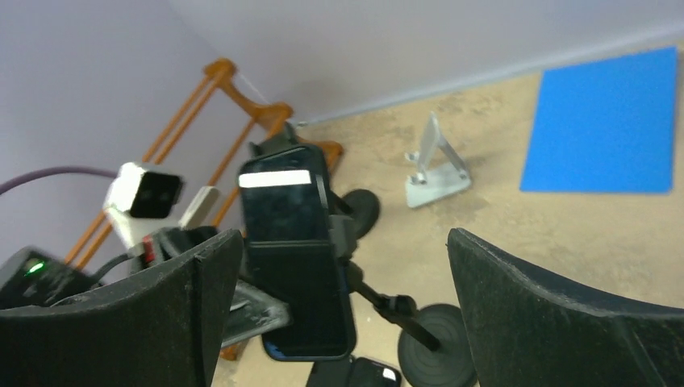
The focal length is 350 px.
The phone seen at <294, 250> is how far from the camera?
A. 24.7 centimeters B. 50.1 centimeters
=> A
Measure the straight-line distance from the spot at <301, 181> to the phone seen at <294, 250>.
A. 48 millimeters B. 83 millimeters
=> A
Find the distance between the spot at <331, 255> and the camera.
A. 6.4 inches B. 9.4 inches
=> B
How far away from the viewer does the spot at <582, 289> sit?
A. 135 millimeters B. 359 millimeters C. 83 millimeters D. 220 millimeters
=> C
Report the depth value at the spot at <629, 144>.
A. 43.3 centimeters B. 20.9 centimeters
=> A
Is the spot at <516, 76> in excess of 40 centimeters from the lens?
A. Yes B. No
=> A
